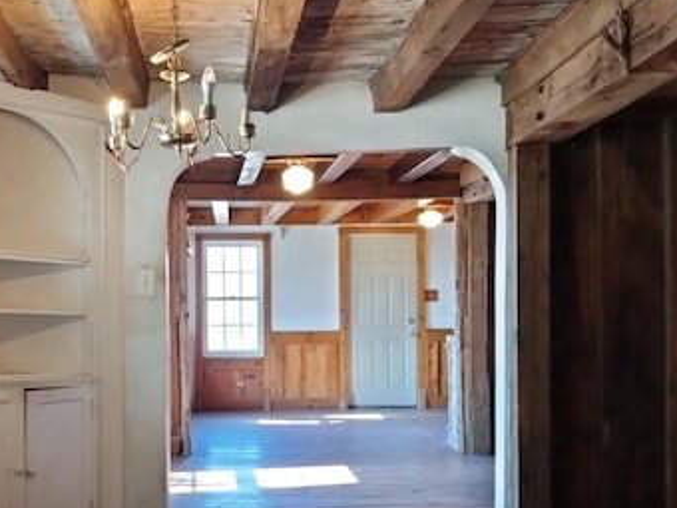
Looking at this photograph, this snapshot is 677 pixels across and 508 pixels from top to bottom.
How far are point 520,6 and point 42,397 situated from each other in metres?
2.64

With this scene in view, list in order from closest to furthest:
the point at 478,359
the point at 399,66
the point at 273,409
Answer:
the point at 399,66, the point at 478,359, the point at 273,409

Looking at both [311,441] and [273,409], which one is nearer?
[311,441]

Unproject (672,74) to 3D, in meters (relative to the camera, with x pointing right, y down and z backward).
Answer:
(1.15, -0.62, -3.15)

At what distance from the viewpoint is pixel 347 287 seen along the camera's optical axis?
10527mm

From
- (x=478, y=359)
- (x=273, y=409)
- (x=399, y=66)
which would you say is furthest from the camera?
(x=273, y=409)

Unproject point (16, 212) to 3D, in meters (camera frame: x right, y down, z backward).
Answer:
(-1.60, -0.21, -3.99)

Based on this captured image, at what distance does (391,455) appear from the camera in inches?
272

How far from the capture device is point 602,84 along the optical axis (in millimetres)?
3287

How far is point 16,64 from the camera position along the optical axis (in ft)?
11.5

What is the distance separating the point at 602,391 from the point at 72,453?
8.76 ft

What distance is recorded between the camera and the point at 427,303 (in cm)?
1056

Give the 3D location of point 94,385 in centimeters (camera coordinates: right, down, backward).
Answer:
(-120, 64, -391)

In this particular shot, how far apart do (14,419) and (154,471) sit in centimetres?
77

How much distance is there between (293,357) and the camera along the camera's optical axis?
34.2ft

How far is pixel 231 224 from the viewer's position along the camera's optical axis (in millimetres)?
10056

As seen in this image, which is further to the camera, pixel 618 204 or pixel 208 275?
pixel 208 275

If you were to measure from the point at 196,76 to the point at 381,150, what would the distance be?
1.01 meters

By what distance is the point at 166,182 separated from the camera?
4.13 metres

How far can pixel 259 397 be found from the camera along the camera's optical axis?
406 inches

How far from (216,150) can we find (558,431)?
2.25 metres

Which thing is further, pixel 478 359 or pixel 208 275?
pixel 208 275

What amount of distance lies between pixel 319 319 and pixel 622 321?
6.40 metres
